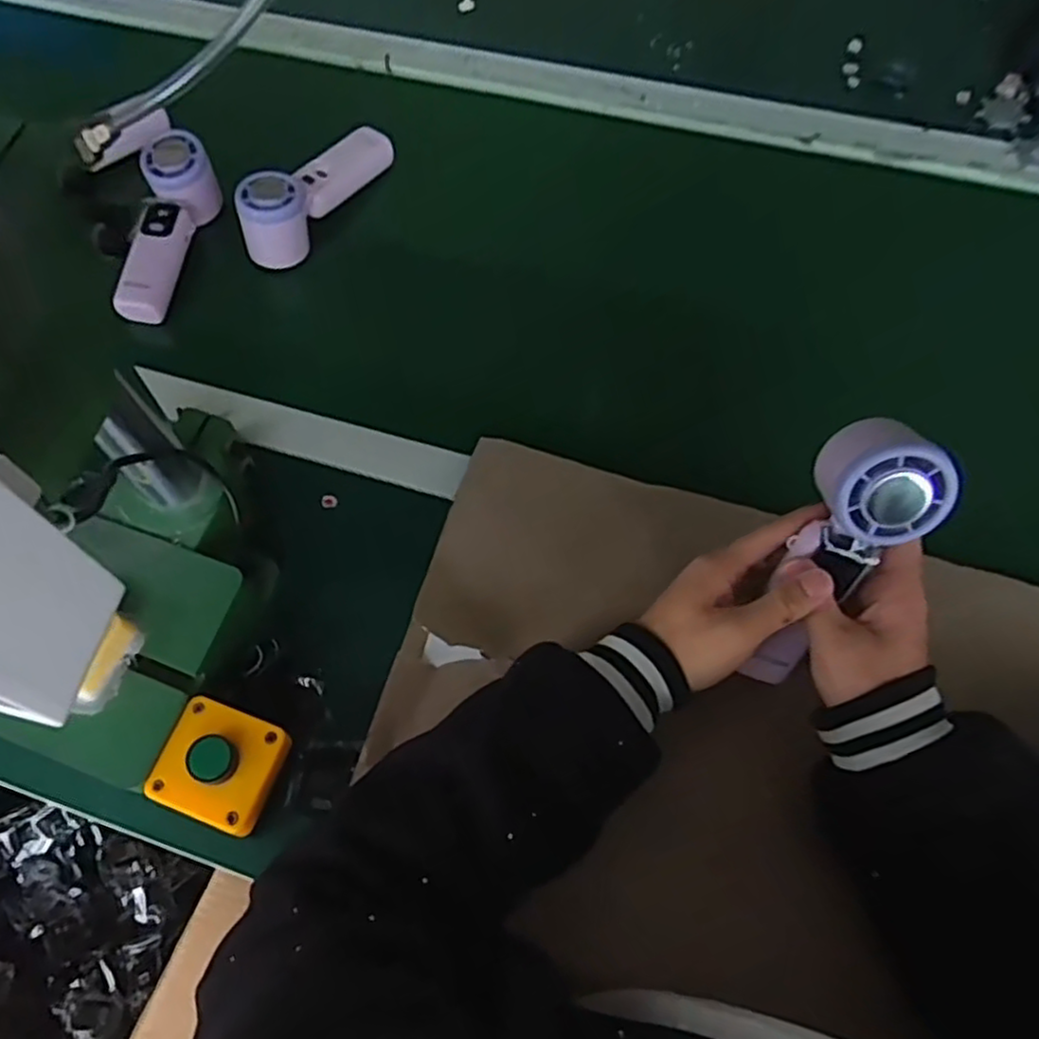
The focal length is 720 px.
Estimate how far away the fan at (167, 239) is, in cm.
61.5
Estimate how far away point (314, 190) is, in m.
0.605
